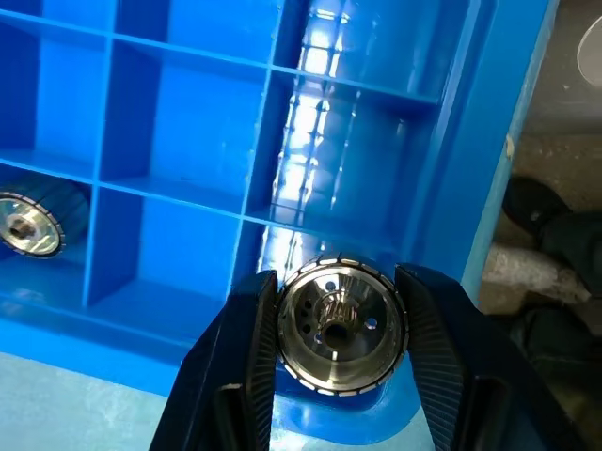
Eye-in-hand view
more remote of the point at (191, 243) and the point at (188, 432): The point at (191, 243).
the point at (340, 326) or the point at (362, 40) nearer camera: The point at (340, 326).
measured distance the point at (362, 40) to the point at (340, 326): 11.1 cm.
